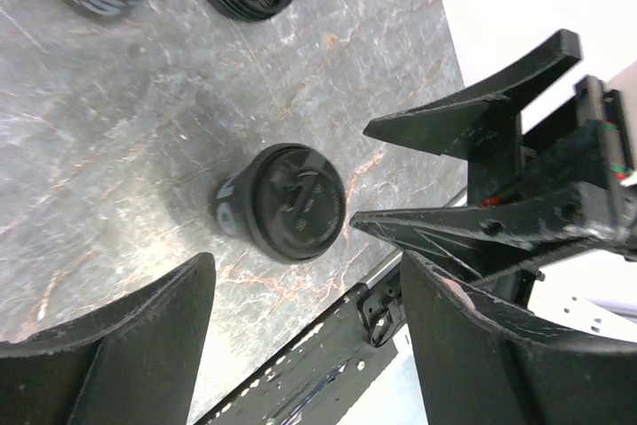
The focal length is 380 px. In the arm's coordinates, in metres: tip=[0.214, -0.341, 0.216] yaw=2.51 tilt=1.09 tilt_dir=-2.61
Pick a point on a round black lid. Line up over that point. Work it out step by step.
Round black lid: pixel (298, 188)
Spot straight below the gripper: (154, 251)
Error right in the picture ≈ 0.066 m
Error up in the picture ≈ 0.045 m
Picture right, in the arm's axes = (cos(yaw), sin(yaw)) = (cos(2.51), sin(2.51)) = (-0.807, 0.590)
Picture up, in the arm's axes = (-sin(yaw), cos(yaw)) = (-0.590, -0.807)
Move = error right * picture right + error up * picture up = 0.066 * (-0.807, 0.590) + 0.045 * (-0.590, -0.807) = (-0.080, 0.003) m
Target = tip + move = (0.214, -0.341) + (-0.080, 0.003) = (0.134, -0.338) m
Length of the move = sqrt((-0.080)^2 + 0.003^2) = 0.080 m
Lined up before the move (within 0.02 m)? 0.080 >= 0.02, so no
